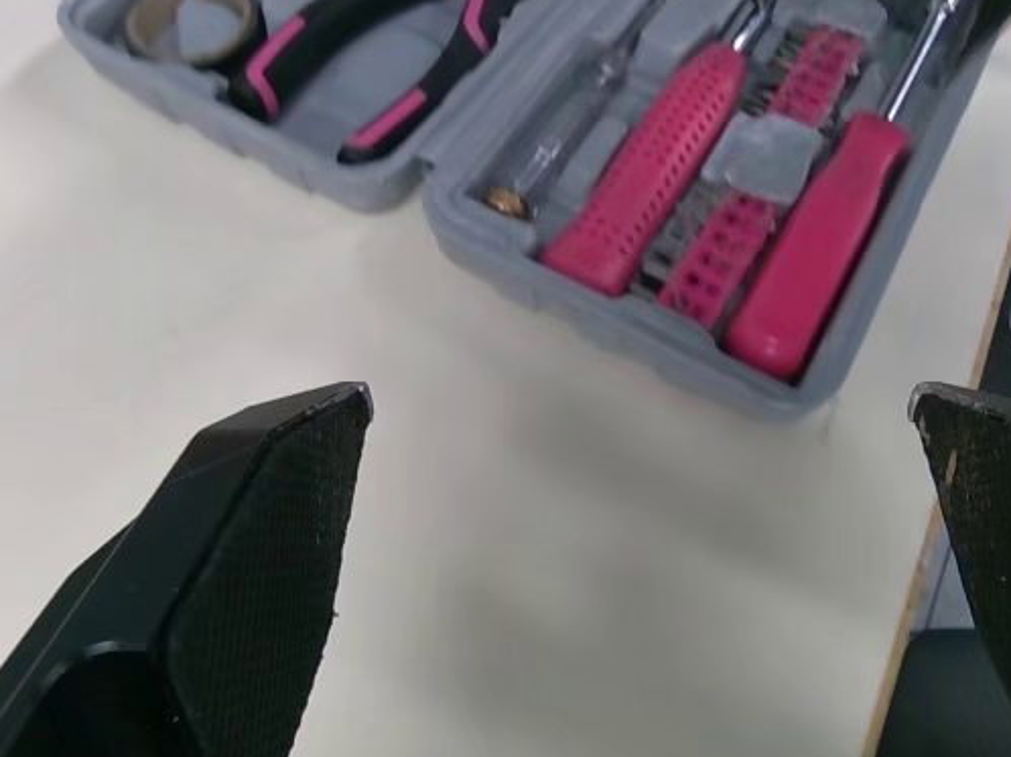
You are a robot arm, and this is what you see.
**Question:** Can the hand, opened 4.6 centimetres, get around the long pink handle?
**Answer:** Yes

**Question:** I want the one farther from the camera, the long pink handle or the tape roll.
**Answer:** tape roll

